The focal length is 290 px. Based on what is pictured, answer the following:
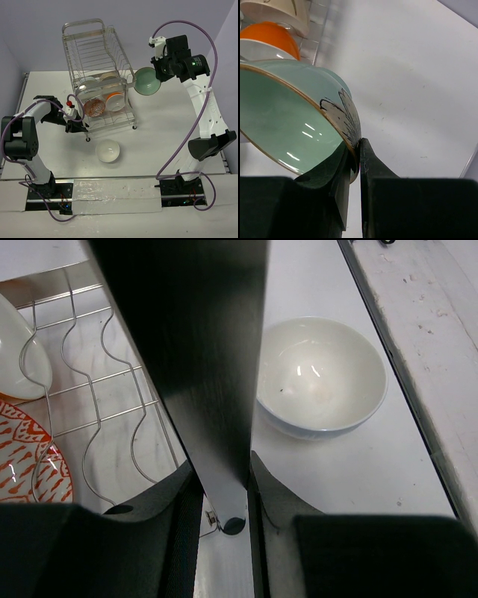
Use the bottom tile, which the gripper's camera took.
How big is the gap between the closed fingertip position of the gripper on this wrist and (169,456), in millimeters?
143

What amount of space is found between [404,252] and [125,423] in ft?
1.422

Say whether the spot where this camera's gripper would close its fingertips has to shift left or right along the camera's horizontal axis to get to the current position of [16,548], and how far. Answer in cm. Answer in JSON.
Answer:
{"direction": "left", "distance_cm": 1.8}

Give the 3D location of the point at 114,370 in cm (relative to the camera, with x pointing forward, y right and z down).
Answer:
(31.9, -13.6, -5.5)

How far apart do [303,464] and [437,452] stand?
0.134 meters

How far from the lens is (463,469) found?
0.272m

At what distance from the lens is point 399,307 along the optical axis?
35.8cm

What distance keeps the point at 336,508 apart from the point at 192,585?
0.186 metres

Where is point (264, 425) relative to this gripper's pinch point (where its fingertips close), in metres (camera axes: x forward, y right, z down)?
(0.143, 0.033, -0.013)

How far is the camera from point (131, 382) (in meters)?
0.313

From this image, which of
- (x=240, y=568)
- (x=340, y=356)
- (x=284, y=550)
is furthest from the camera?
(x=340, y=356)

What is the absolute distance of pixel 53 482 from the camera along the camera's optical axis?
0.253 m

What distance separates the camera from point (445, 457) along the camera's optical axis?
0.909ft

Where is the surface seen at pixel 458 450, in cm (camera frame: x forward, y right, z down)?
(27.9, 21.4, 2.9)

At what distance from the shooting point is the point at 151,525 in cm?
5.7

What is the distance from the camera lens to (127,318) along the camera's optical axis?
0.046 metres

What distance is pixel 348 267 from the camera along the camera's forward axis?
39.9 centimetres

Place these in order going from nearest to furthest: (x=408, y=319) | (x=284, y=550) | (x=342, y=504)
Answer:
(x=284, y=550), (x=342, y=504), (x=408, y=319)

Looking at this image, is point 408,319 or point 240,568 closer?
point 240,568

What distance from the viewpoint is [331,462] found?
276 mm

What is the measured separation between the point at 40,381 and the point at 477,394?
0.451m

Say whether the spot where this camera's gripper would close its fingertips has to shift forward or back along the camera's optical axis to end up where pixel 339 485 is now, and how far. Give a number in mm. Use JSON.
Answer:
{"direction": "forward", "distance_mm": 118}

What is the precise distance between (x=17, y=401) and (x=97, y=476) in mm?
119

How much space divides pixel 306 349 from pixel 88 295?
283 millimetres

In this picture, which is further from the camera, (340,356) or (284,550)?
(340,356)

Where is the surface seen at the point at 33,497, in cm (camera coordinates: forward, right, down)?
(24.4, -17.2, 6.5)

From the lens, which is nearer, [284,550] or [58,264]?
[284,550]
